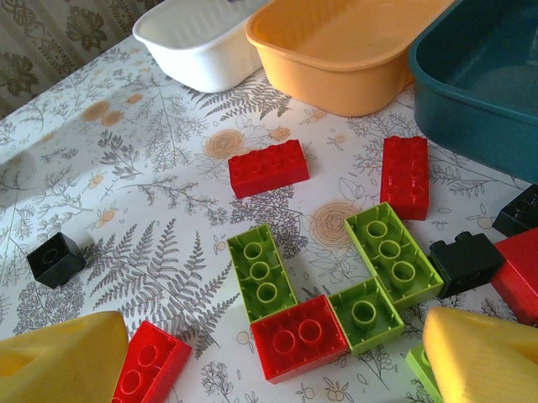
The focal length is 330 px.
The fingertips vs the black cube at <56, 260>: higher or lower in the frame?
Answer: Lower
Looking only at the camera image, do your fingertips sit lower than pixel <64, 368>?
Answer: No
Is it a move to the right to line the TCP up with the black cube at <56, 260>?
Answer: No
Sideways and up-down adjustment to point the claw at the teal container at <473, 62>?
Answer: Right: 19.3 cm, up: 6.1 cm
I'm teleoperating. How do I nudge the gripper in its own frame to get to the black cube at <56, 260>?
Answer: Left: 17.2 cm, down: 8.2 cm, forward: 14.8 cm
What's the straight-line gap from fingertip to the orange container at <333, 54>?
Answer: 34.6 cm
